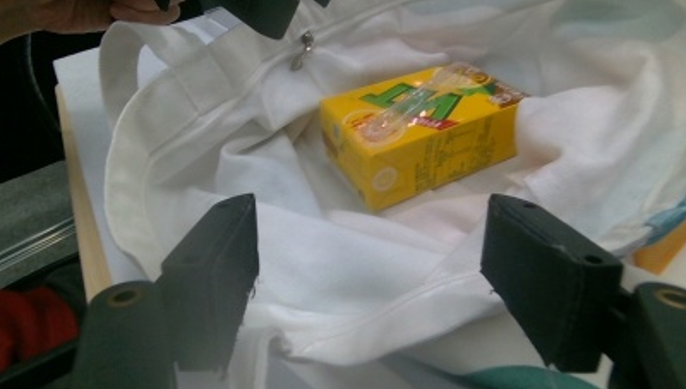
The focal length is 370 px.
Operator: In terms of depth, which comes first from the camera: the spot at pixel x=88, y=127 or the spot at pixel x=361, y=381?
Robot: spot at pixel x=361, y=381
Operator: Give the pixel coordinates of the juice box.
Robot: x=421, y=132
Operator: Is the spot at pixel x=592, y=103 or the spot at pixel x=463, y=28 the nearer one?
Robot: spot at pixel x=592, y=103
